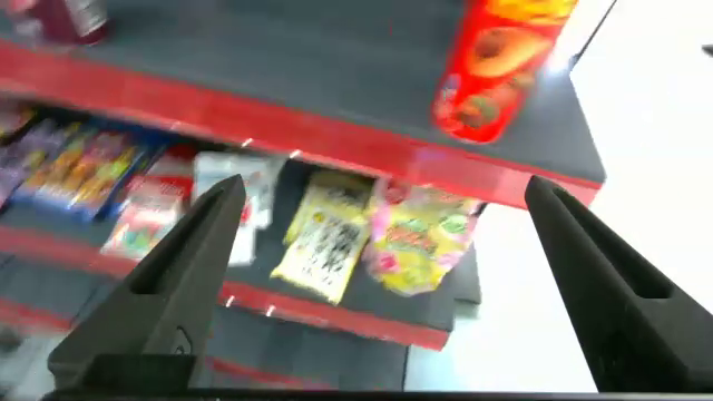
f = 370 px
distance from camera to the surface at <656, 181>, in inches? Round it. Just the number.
71
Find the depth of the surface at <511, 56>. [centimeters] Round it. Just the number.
24
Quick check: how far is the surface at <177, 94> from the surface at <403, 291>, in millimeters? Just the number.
519
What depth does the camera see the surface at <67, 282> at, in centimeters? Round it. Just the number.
103
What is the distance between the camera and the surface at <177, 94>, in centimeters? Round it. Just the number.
32
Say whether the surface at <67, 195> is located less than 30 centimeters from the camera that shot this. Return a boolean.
False
